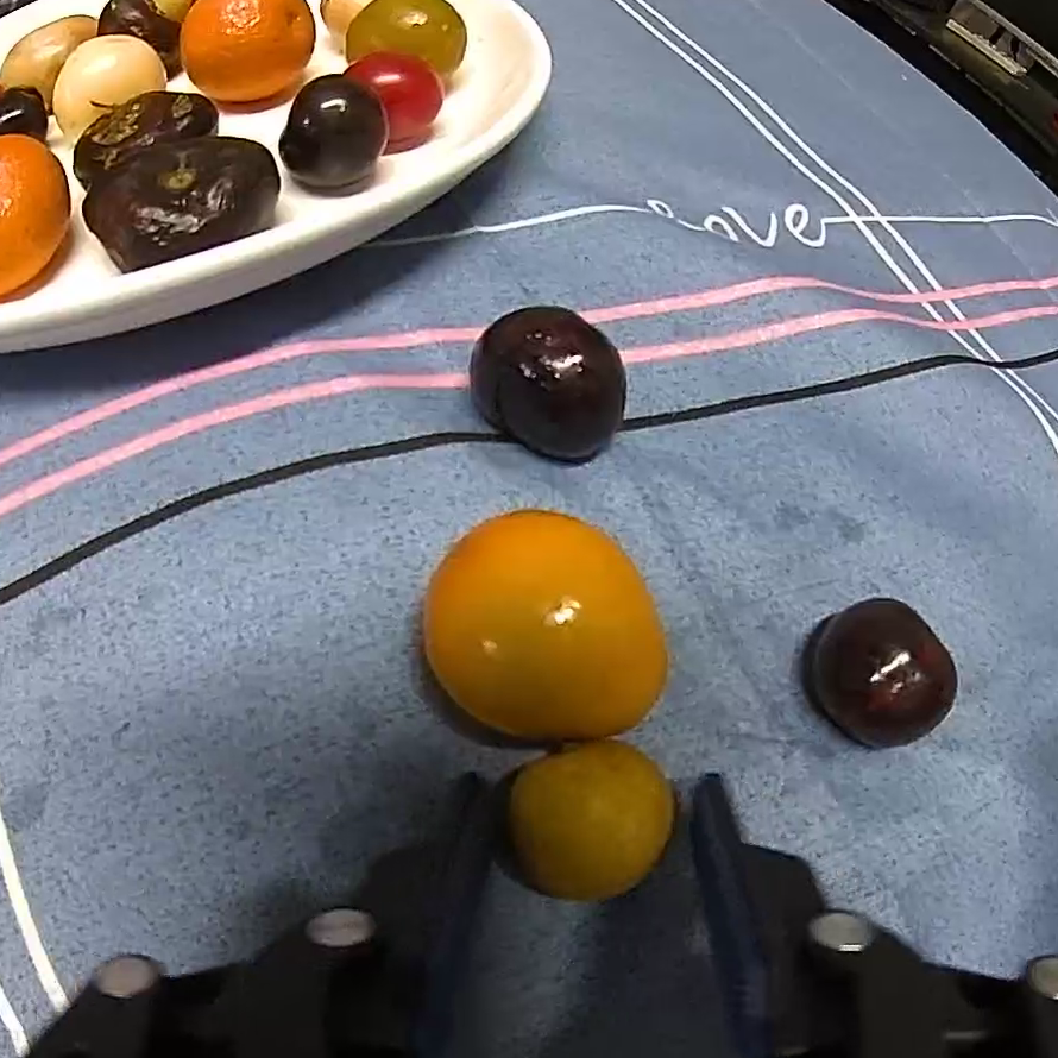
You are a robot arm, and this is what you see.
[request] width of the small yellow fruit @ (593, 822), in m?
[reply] 0.027 m
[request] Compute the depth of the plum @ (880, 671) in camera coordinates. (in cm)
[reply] 13.8 cm
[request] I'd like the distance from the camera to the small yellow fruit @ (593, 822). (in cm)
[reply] 11.0 cm
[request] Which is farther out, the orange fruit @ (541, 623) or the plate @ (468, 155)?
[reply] the plate
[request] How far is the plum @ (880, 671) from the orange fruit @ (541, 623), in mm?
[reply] 72 mm
